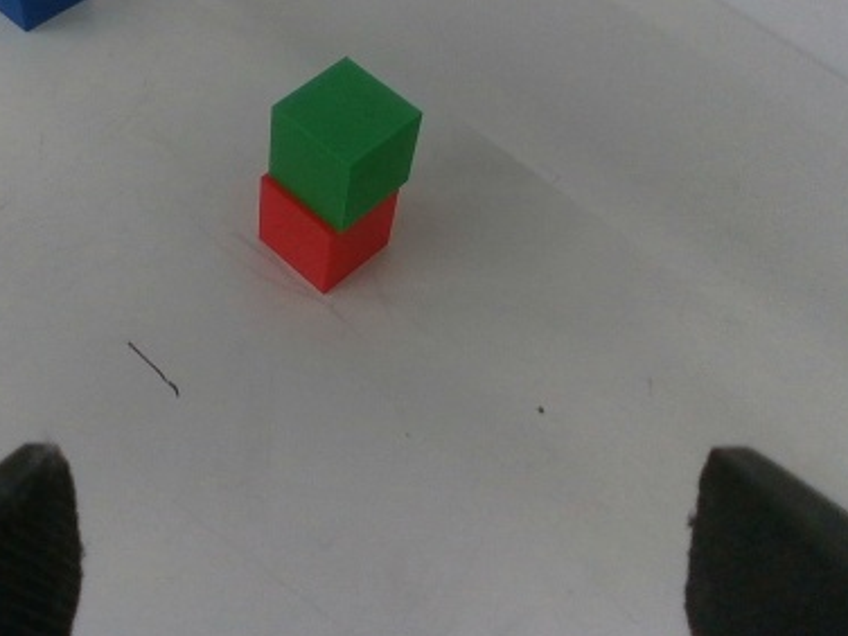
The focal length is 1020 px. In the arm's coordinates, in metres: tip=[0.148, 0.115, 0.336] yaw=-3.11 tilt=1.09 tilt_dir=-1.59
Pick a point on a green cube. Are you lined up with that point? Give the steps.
Green cube: at (343, 120)
Where the gripper would land if it went straight down: below the picture
Error right in the picture ≈ 0.016 m
Error up in the picture ≈ 0.293 m
Picture right, in the arm's axes = (cos(yaw), sin(yaw)) = (cos(-3.11), sin(-3.11)) = (-1.000, -0.032)
Picture up, in the arm's axes = (-sin(yaw), cos(yaw)) = (0.032, -1.000)
Move = error right · picture right + error up · picture up = 0.016 · (-1.000, -0.032) + 0.293 · (0.032, -1.000) = (-0.007, -0.294) m
Target = tip + move = (0.148, 0.115) + (-0.007, -0.294) = (0.141, -0.179) m
Distance to move = √((-0.007)² + (-0.294)²) = 0.294 m
Lined up (within 0.02 m)? 0.294 ≥ 0.02, so no
